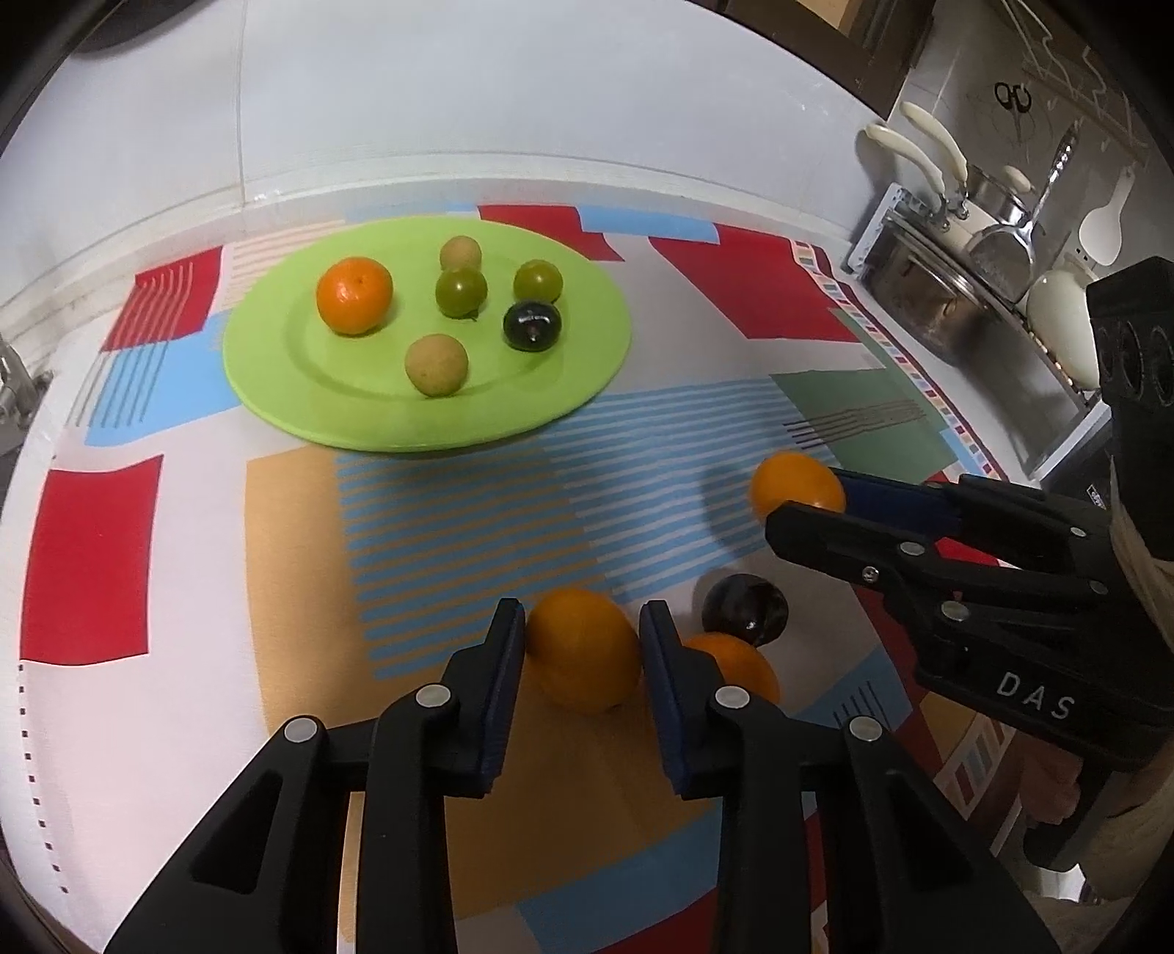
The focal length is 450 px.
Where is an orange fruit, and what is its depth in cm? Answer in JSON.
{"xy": [580, 641], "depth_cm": 11.3}
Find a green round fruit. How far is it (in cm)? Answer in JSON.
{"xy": [536, 282], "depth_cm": 22.5}
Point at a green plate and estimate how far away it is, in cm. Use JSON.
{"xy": [332, 389], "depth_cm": 17.0}
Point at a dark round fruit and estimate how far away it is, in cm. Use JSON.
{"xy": [748, 607], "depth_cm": 13.7}
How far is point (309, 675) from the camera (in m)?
0.115
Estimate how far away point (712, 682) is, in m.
0.084
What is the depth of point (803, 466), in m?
0.137
